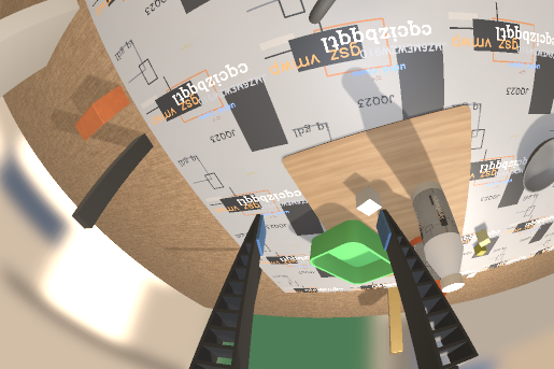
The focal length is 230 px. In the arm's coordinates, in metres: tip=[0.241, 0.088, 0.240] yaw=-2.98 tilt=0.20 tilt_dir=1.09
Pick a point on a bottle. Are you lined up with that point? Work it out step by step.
Bottle: at (439, 233)
Spot straight below the gripper: (328, 111)
Gap right in the image: about 0.152 m
Gap up in the image: about -0.104 m
Image right, in the arm's axes = (cos(yaw), sin(yaw)) = (cos(-2.98), sin(-2.98)) = (-0.987, -0.161)
Image up, in the arm's axes = (-sin(yaw), cos(yaw)) = (0.161, -0.987)
Move = gap right * image right + gap up * image up = 0.152 * (-0.987, -0.161) + (-0.104) * (0.161, -0.987) = (-0.167, 0.078) m
New position = tip + move = (0.241, 0.088) + (-0.167, 0.078) = (0.074, 0.166) m
Distance to move = sqrt((-0.167)^2 + 0.078^2) = 0.184 m
Lined up (within 0.02 m)? 0.184 >= 0.02, so no
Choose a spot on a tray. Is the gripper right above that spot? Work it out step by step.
Tray: at (351, 256)
Spot straight below the gripper: (328, 111)
Gap right in the image: about 0.067 m
Gap up in the image: about -0.331 m
Image right, in the arm's axes = (cos(yaw), sin(yaw)) = (cos(-2.98), sin(-2.98)) = (-0.987, -0.161)
Image up, in the arm's axes = (-sin(yaw), cos(yaw)) = (0.161, -0.987)
Move = gap right * image right + gap up * image up = 0.067 * (-0.987, -0.161) + (-0.331) * (0.161, -0.987) = (-0.119, 0.316) m
New position = tip + move = (0.241, 0.088) + (-0.119, 0.316) = (0.122, 0.404) m
Distance to move = sqrt((-0.119)^2 + 0.316^2) = 0.338 m
Lined up (within 0.02 m)? 0.338 >= 0.02, so no
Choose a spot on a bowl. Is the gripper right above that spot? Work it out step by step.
Bowl: at (545, 164)
Spot straight below the gripper: (328, 111)
Gap right in the image: about 0.409 m
Gap up in the image: about -0.028 m
Image right, in the arm's axes = (cos(yaw), sin(yaw)) = (cos(-2.98), sin(-2.98)) = (-0.987, -0.161)
Image up, in the arm's axes = (-sin(yaw), cos(yaw)) = (0.161, -0.987)
Move = gap right * image right + gap up * image up = 0.409 * (-0.987, -0.161) + (-0.028) * (0.161, -0.987) = (-0.408, -0.038) m
New position = tip + move = (0.241, 0.088) + (-0.408, -0.038) = (-0.167, 0.050) m
Distance to move = sqrt((-0.408)^2 + (-0.038)^2) = 0.410 m
Lined up (within 0.02 m)? 0.410 >= 0.02, so no
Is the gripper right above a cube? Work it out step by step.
Cube: at (482, 238)
Spot straight below the gripper: (328, 111)
Gap right in the image: about 0.353 m
Gap up in the image: about -0.232 m
Image right, in the arm's axes = (cos(yaw), sin(yaw)) = (cos(-2.98), sin(-2.98)) = (-0.987, -0.161)
Image up, in the arm's axes = (-sin(yaw), cos(yaw)) = (0.161, -0.987)
Move = gap right * image right + gap up * image up = 0.353 * (-0.987, -0.161) + (-0.232) * (0.161, -0.987) = (-0.386, 0.172) m
New position = tip + move = (0.241, 0.088) + (-0.386, 0.172) = (-0.145, 0.260) m
Distance to move = sqrt((-0.386)^2 + 0.172^2) = 0.423 m
Lined up (within 0.02 m)? 0.423 >= 0.02, so no
